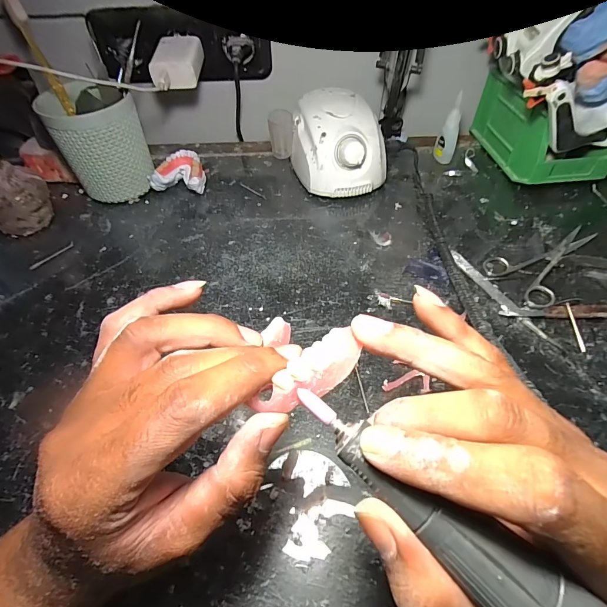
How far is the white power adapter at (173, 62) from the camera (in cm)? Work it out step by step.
Opposite edges: (177, 34), (177, 90)
Physical span parallel to the image plane ≈ 6.7 cm
Span in the image = 90 - 34 = 56 px
Focal length ≈ 360 px
Depth = focal length · physical span / span in the image = 360 · 6.7 / 56 = 43.1 cm
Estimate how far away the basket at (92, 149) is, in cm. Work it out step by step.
Opposite edges: (64, 83), (137, 200)
Physical span parallel to the image plane ≈ 16.2 cm
Span in the image = √((137 - 64)² + (200 - 83)²) = 138 px
Depth = focal length · physical span / span in the image = 360 · 16.2 / 138 = 42.3 cm
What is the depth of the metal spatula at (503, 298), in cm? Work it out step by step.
Opposite edges: (451, 250), (558, 350)
Physical span parallel to the image plane ≈ 14.2 cm
Span in the image = √((558 - 451)² + (350 - 250)²) = 146 px
Depth = focal length · physical span / span in the image = 360 · 14.2 / 146 = 35.0 cm
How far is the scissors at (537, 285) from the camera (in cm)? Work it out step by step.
Opposite edges: (485, 274), (596, 234)
Physical span parallel to the image plane ≈ 12.2 cm
Span in the image = √((596 - 485)² + (274 - 234)²) = 118 px
Depth = focal length · physical span / span in the image = 360 · 12.2 / 118 = 37.2 cm
